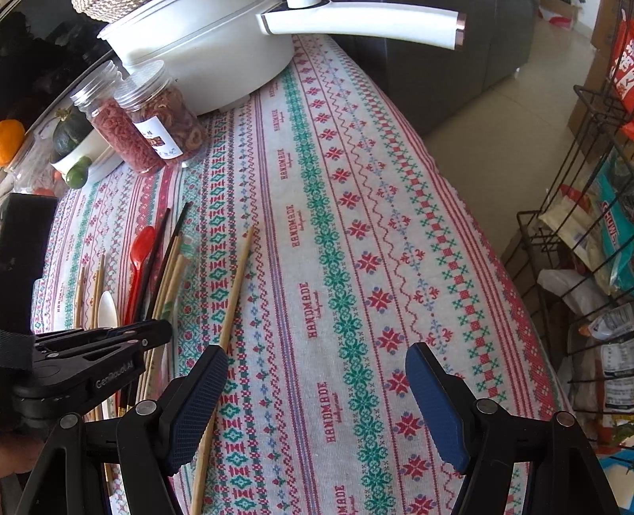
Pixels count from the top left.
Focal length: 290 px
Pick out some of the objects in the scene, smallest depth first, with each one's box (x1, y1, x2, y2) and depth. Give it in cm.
- clear jar with lid: [114, 60, 208, 166]; 20.4 cm
- clear jar with lid: [71, 61, 165, 174]; 22.3 cm
- wooden chopstick: [74, 266, 86, 328]; 25.0 cm
- red plastic spoon: [124, 226, 156, 325]; 25.1 cm
- white bowl: [52, 130, 123, 185]; 28.9 cm

